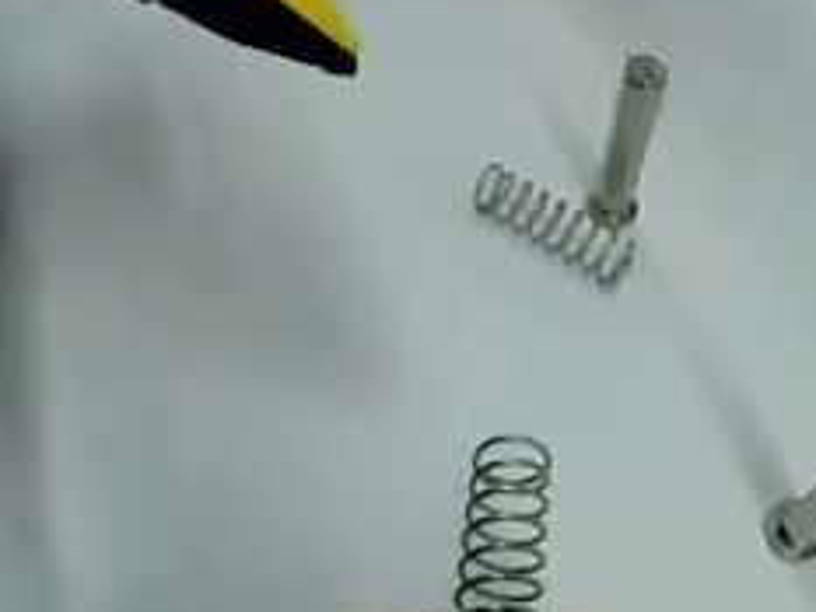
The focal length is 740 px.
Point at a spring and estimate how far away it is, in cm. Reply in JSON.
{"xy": [506, 197], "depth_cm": 22.6}
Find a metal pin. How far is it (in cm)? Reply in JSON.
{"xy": [803, 522], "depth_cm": 16.1}
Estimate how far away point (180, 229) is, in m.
0.22
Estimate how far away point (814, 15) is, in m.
0.32
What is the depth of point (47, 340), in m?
0.20
